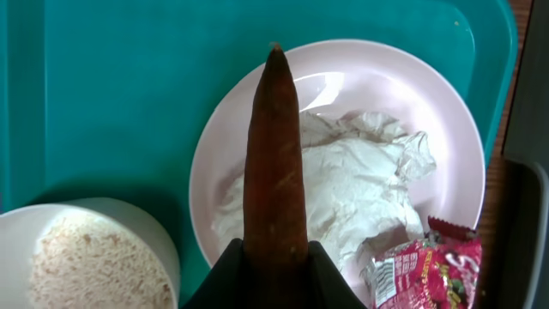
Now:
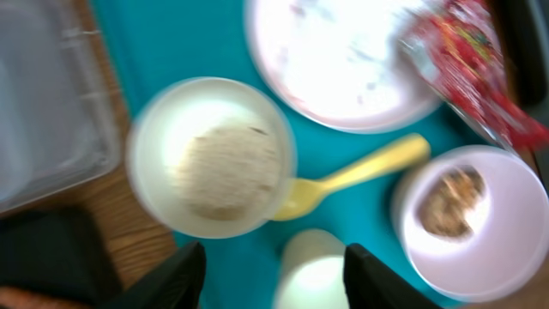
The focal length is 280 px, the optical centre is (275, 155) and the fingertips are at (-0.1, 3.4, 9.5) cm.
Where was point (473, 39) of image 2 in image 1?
[452, 286]
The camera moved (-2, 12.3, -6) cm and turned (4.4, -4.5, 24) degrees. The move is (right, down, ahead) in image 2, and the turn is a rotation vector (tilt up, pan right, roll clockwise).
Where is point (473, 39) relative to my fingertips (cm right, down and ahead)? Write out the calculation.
Match in image 1: (452, 286)
Lens distortion: small
With the camera's turn undone = (452, 286) rotated by (-4.4, 4.5, -24) degrees = (537, 224)
Shift in y = 224 - 39 = 185 px
Pixels from centre = 224 - 155 = 69 px
Depth = (focal length * move down - pixels from centre * move ahead) / shift = (280 * 12.3 - 69 * (-6)) / 185 = (3444 - (-414)) / 185 = 3858 / 185 = 20.9 cm
Right of the camera ≈ 15.1 cm
Down from the camera ≈ -8.7 cm
Offset = (right, down, depth) - fingertips = (15.1, -8.7, 20.9) - (-0.1, 3.4, 9.5) = (15.2, -12.1, 11.4) cm
Between the fingers? no
